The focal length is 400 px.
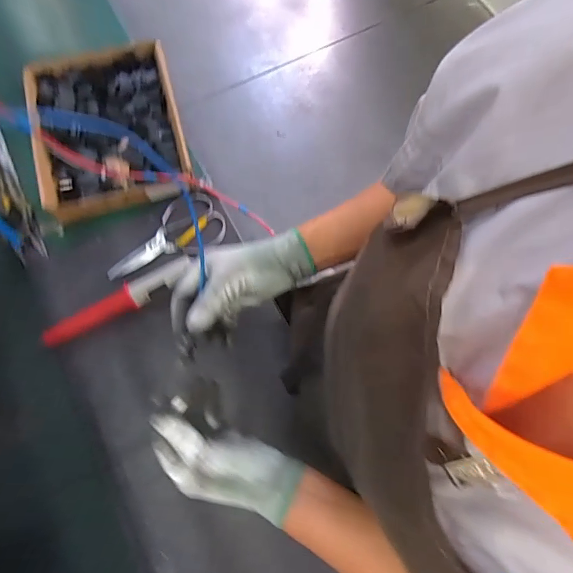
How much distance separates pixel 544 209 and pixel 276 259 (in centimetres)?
26.8

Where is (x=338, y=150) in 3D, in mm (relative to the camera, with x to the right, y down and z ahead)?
(241, -632, 1884)

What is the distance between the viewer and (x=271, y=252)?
412 millimetres

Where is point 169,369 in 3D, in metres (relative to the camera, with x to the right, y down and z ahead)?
(-0.182, 0.129, 0.630)

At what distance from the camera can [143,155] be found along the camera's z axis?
0.75 meters

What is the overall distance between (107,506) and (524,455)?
2.168ft

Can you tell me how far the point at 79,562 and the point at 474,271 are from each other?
685 millimetres

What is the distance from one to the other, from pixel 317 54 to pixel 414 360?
204.1cm

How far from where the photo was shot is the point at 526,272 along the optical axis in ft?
0.59

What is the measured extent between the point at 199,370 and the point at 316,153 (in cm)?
149.2

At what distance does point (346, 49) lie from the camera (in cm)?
179.5

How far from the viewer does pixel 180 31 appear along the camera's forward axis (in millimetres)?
1926

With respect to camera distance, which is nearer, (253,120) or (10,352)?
(10,352)

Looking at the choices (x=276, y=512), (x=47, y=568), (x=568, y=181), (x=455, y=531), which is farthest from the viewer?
(x=47, y=568)

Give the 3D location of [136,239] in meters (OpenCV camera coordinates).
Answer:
(-0.265, -0.084, 0.712)

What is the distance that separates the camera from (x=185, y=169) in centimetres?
67.7

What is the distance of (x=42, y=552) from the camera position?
22.96 inches

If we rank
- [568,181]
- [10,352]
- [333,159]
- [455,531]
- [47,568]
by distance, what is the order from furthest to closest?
[333,159], [10,352], [47,568], [455,531], [568,181]

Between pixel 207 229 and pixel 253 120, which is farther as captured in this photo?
pixel 253 120

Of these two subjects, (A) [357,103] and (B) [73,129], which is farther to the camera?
(A) [357,103]

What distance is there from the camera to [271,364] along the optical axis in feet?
1.96

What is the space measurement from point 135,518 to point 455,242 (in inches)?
25.27

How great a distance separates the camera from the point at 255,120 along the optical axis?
1.70m
